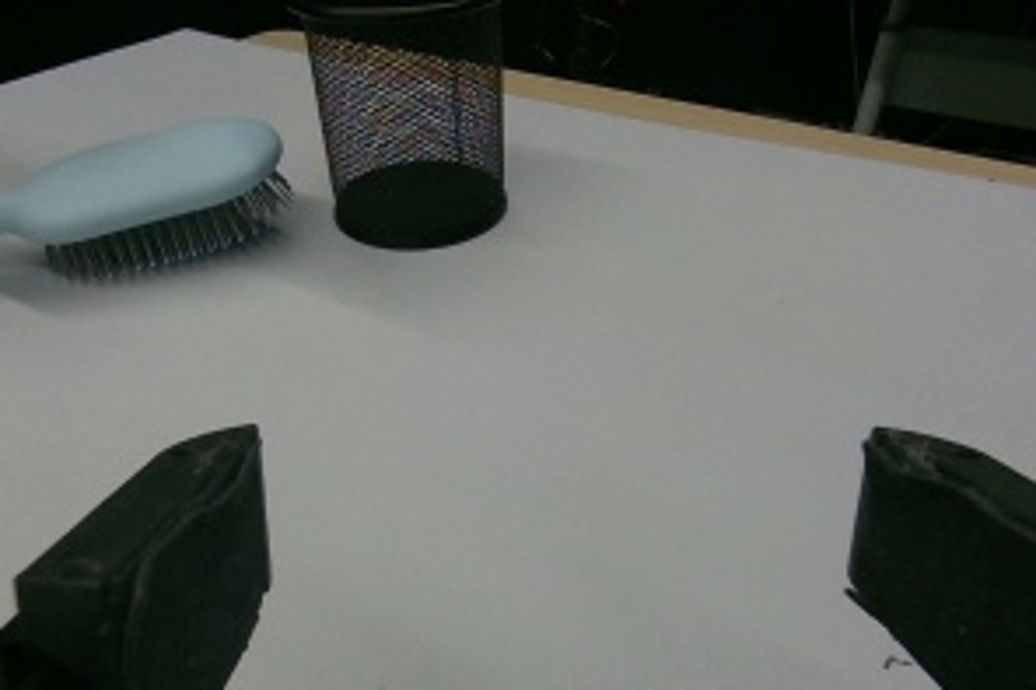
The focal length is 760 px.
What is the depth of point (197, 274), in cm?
33.1
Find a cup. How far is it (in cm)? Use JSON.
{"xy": [407, 57], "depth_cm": 28.7}
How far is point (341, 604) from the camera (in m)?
0.202
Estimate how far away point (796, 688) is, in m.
0.179
